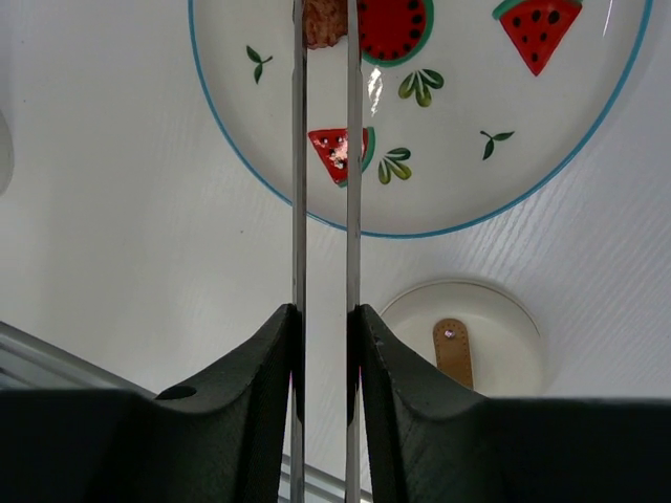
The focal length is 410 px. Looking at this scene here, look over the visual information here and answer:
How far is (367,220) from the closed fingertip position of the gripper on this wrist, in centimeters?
9.2

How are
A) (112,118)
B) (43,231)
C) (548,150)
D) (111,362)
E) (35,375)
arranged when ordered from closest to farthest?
(548,150) → (112,118) → (43,231) → (111,362) → (35,375)

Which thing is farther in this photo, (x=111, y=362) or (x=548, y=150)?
(x=111, y=362)

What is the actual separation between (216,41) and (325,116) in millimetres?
68

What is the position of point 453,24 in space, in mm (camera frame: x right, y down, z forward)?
(56, -109, 192)

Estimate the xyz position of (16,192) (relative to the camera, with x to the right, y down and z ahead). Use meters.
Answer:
(-0.229, -0.045, 0.292)

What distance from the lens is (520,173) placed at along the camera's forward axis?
0.20 m

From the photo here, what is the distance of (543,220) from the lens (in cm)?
22.3

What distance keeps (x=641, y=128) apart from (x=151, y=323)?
1.086 feet

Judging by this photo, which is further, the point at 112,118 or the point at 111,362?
the point at 111,362

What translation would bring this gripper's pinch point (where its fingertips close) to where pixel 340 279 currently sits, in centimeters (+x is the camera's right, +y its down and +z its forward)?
(0.7, -0.5, 11.4)

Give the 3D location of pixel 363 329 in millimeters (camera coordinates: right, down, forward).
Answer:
(9, 23, 126)

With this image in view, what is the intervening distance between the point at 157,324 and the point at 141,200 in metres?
0.10

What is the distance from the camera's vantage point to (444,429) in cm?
4.3

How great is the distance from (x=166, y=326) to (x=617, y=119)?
0.31m

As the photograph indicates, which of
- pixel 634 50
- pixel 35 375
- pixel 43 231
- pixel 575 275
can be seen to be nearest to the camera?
pixel 634 50

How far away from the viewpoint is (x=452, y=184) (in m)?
0.22

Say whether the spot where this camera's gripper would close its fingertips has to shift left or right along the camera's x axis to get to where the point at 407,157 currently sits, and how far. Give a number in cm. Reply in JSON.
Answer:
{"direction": "right", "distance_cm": 4.2}

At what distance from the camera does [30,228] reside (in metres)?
0.30

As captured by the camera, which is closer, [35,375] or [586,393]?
[586,393]

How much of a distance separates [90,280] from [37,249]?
0.154ft

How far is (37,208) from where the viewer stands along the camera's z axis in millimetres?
293

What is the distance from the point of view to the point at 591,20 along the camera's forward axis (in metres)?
0.18

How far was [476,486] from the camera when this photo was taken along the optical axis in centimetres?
3.9

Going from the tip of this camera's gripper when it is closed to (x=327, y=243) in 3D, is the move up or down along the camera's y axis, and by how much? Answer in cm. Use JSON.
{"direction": "up", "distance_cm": 2.7}

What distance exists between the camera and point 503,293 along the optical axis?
24.4cm

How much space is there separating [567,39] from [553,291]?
0.434 feet
